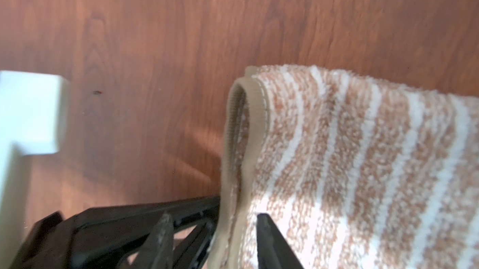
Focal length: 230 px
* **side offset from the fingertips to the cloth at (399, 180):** right: 7.7 cm
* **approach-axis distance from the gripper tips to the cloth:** 1.3 cm
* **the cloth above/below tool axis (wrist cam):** up: 1.4 cm
